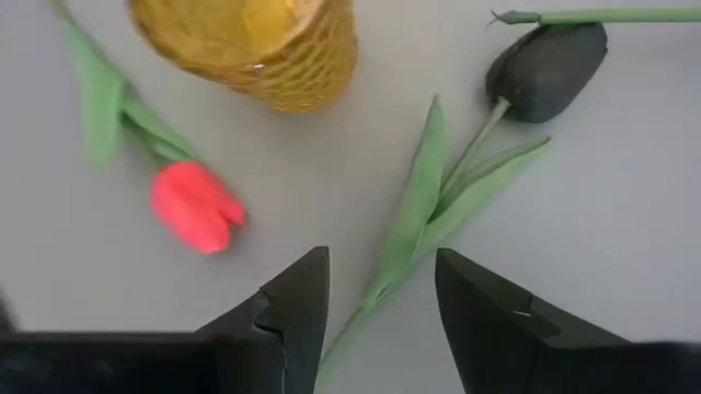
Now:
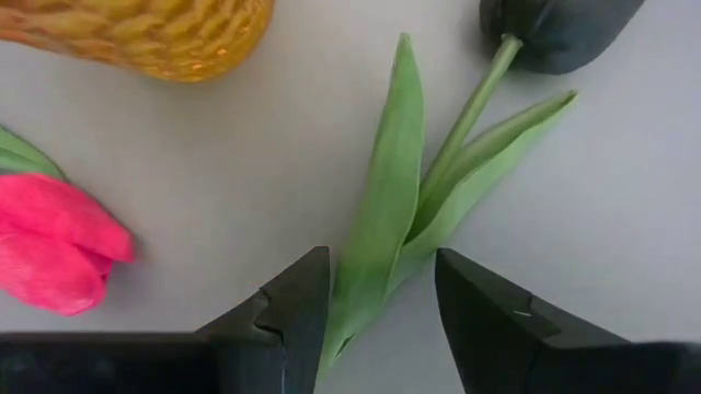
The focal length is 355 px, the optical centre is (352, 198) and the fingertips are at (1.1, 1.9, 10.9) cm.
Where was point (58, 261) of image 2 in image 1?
[206, 218]
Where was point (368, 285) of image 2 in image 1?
[400, 252]
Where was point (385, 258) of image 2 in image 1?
[414, 233]
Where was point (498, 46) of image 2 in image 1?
[495, 104]
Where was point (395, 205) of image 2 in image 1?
[423, 200]
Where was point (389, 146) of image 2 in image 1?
[421, 163]
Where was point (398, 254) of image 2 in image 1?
[422, 232]
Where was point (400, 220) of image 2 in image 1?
[425, 210]
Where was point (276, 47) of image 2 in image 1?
[353, 96]
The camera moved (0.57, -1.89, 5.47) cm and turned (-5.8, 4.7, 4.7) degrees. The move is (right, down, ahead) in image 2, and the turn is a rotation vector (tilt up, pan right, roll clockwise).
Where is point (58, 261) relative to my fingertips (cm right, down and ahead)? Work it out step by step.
In image 1: (206, 218)
Lens distortion: small
Corrected for the turn = (206, 218) rotated by (5.8, -4.7, -4.7) degrees = (172, 196)
Disparity in x = 172 − 58 = 114 px
Pixels from centre = 172 − 352 = -180 px
Depth = (focal length × move right − pixels from centre × move ahead) ÷ disparity = (355 × 0.57 − (-180) × 5.47) ÷ 114 = (202.35 − (-984.6)) ÷ 114 = 1186.95 ÷ 114 = 10.4 cm
Right of the camera = (x − centre x) × depth ÷ focal length = (58 − 352) × 10.4 ÷ 355 = -8.6 cm
Down from the camera = (y − centre y) × depth ÷ focal length = (261 − 198) × 10.4 ÷ 355 = 1.8 cm
From the fingertips = (right, down, depth) − fingertips = (-8.6, 1.8, 10.4) − (1.1, 1.9, 10.9) = (-9.7, -0.1, -0.5) cm
Between the fingers? no
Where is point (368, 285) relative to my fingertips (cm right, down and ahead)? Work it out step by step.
In image 1: (400, 252)
Lens distortion: small
Corrected for the turn = (400, 252) rotated by (5.8, -4.7, -4.7) degrees = (373, 213)
Disparity in y = 213 − 285 = -72 px
Pixels from centre = 213 − 198 = 15 px
Depth = (focal length × move down − pixels from centre × move ahead) ÷ disparity = (355 × (-1.89) − 15 × 5.47) ÷ (-72) = (-670.95 − 82.05) ÷ (-72) = -753 ÷ (-72) = 10.5 cm
Right of the camera = (x − centre x) × depth ÷ focal length = (368 − 352) × 10.5 ÷ 355 = 0.5 cm
Down from the camera = (y − centre y) × depth ÷ focal length = (285 − 198) × 10.5 ÷ 355 = 2.6 cm
From the fingertips = (right, down, depth) − fingertips = (0.5, 2.6, 10.5) − (1.1, 1.9, 10.9) = (-0.6, 0.7, -0.4) cm
Between the fingers? yes
